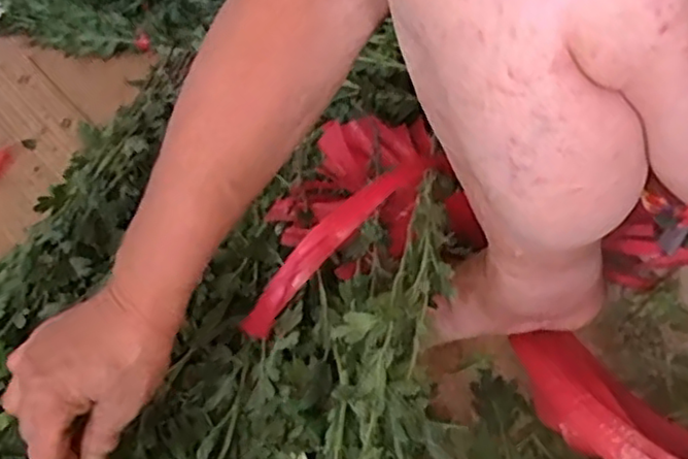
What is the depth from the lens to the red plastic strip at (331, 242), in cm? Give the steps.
Opposite edges: (243, 331), (419, 156)
True span parallel to the image plane ≈ 19.6 cm
Apparent span = √((419 - 243)² + (331 - 156)²) = 248 px
Focal length ≈ 680 px
Depth = focal length · true span / apparent span = 680 · 19.6 / 248 = 53.7 cm
